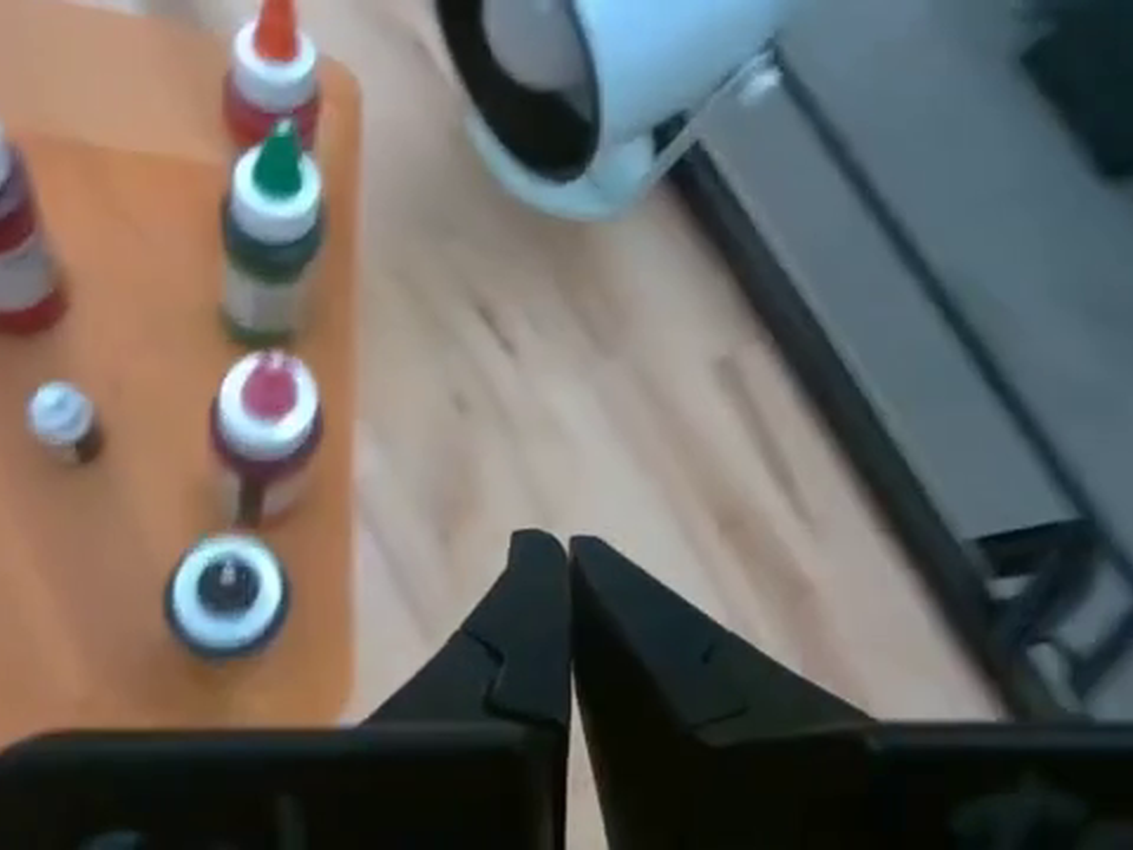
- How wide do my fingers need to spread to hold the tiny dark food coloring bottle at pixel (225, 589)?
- 31 mm
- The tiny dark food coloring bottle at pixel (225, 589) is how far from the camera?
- 198 mm
